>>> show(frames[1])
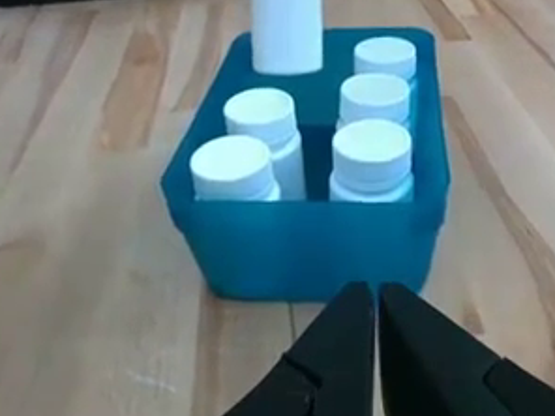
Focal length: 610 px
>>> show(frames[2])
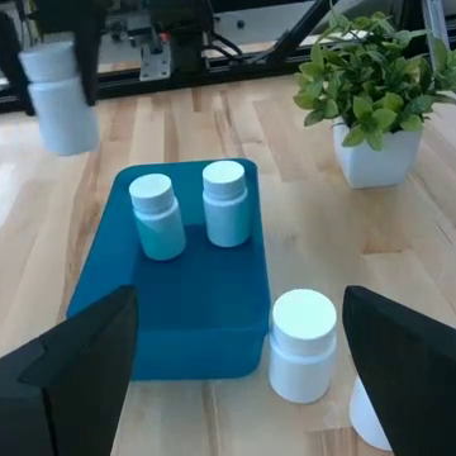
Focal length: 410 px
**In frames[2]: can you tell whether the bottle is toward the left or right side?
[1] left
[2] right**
1

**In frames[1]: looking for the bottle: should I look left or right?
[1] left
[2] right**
2

